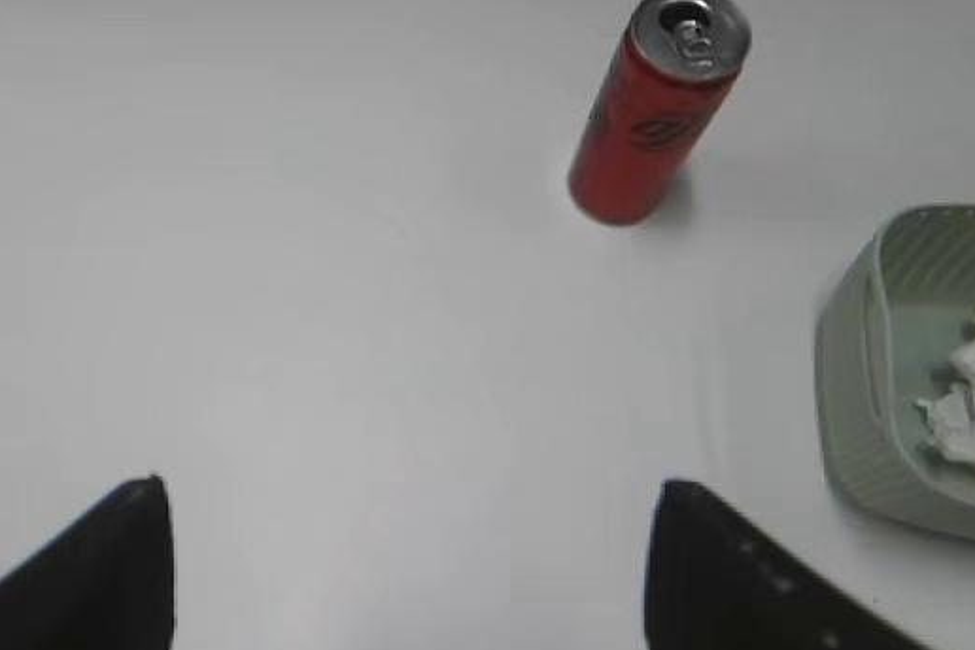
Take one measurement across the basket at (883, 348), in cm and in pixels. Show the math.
Physical span: about 15.3 cm
Edge pixels: (905, 212), (905, 522)
Apparent span = 522 - 212 = 310 px
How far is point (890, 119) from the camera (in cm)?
56.1
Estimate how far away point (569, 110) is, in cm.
56.3
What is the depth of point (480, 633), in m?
0.440
